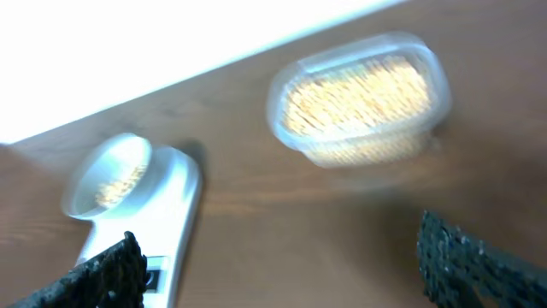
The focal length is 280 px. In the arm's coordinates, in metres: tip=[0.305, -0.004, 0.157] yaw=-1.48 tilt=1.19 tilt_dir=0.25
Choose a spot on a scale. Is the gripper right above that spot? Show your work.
Scale: at (160, 223)
Where the gripper would land: below the image
Offset right in the image: about -0.209 m
Offset up in the image: about 0.122 m
Image right, in the arm's axes = (cos(yaw), sin(yaw)) = (cos(-1.48), sin(-1.48)) = (0.091, -0.996)
Image up, in the arm's axes = (-sin(yaw), cos(yaw)) = (0.996, 0.091)
Move = offset right * image right + offset up * image up = -0.209 * (0.091, -0.996) + 0.122 * (0.996, 0.091) = (0.102, 0.219) m
Target = tip + move = (0.305, -0.004) + (0.102, 0.219) = (0.407, 0.215) m
Distance to move = sqrt(0.102^2 + 0.219^2) = 0.242 m
Lined up (within 0.02 m)? 0.242 >= 0.02, so no
